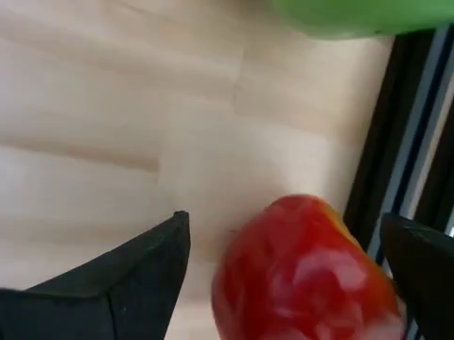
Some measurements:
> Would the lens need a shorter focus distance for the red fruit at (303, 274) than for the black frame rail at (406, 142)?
yes
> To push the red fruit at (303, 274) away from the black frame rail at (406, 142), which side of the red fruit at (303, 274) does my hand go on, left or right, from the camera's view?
right
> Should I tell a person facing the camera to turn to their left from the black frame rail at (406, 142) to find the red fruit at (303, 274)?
no
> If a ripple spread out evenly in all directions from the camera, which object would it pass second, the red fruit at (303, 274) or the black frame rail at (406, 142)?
the black frame rail
